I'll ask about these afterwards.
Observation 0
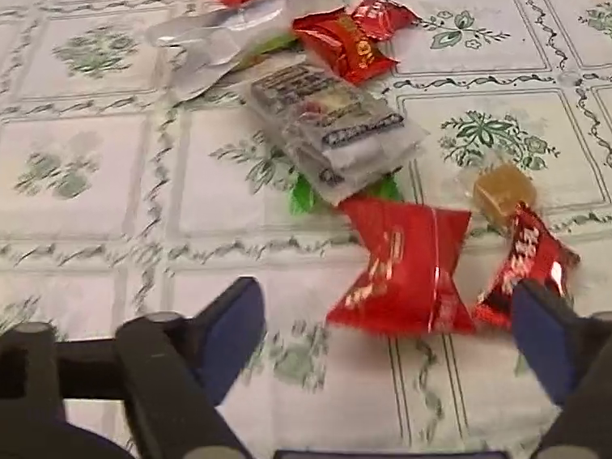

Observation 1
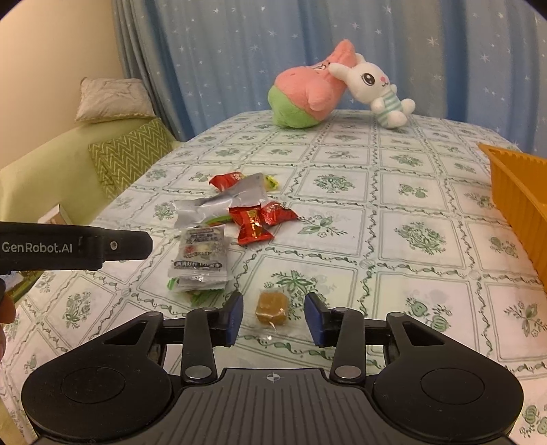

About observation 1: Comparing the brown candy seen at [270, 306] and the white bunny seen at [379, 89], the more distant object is the white bunny.
